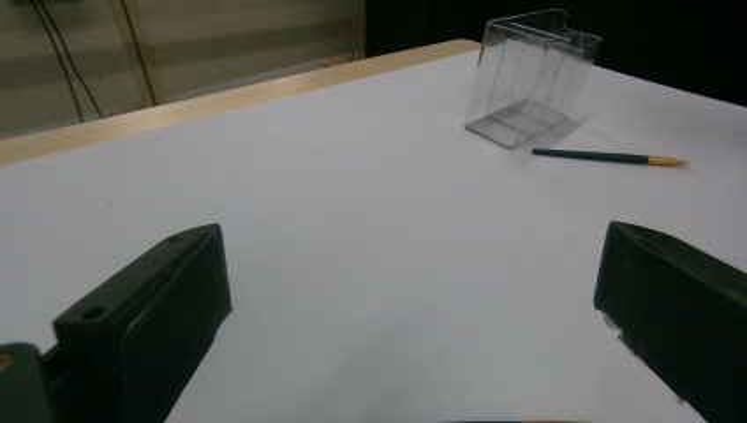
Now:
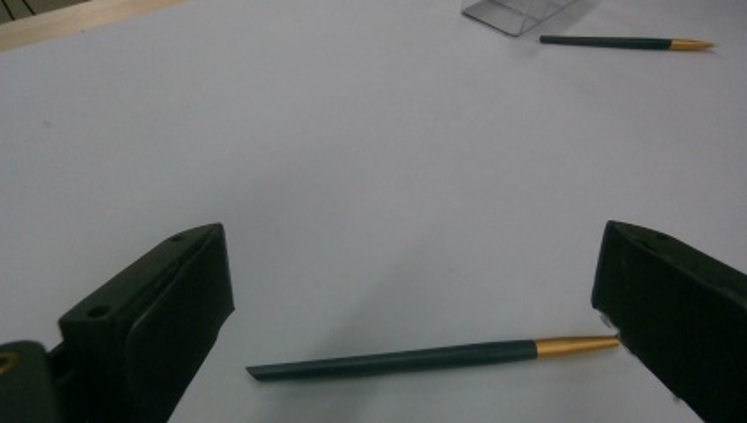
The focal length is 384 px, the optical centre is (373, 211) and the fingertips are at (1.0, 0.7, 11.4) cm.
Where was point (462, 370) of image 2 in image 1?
out of view
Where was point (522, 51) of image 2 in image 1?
[517, 160]
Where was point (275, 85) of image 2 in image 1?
[301, 178]
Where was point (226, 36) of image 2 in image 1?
[263, 137]
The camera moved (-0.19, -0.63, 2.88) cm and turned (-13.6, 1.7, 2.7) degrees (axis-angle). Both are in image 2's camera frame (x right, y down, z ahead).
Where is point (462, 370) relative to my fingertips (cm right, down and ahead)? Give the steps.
In image 1: out of view, so can't triangulate
Depth ≈ 15.0 cm
Right of the camera = (x − centre x) × depth ÷ focal length = (462 − 373) × 15.0 ÷ 384 = 3.5 cm
Down from the camera = (y − centre y) × depth ÷ focal length = (370 − 211) × 15.0 ÷ 384 = 6.2 cm
Offset = (right, down, depth) − fingertips = (3.5, 6.2, 15.0) − (1.0, 0.7, 11.4) = (2.5, 5.5, 3.6) cm
Between the fingers? no
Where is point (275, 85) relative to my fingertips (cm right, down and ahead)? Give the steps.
In image 1: (301, 178)
Lens distortion: small
Corrected for the turn = (301, 178) rotated by (13.6, -1.7, -2.7) degrees = (281, 86)
Disparity in x = 281 − 275 = 6 px, too small to triangulate
Depth ≈ 25.6 cm
Right of the camera = (x − centre x) × depth ÷ focal length = (275 − 373) × 25.6 ÷ 384 = -6.5 cm
Down from the camera = (y − centre y) × depth ÷ focal length = (85 − 211) × 25.6 ÷ 384 = -8.4 cm
Offset = (right, down, depth) − fingertips = (-6.5, -8.4, 25.6) − (1.0, 0.7, 11.4) = (-7.5, -9.1, 14.2) cm
Between the fingers? no
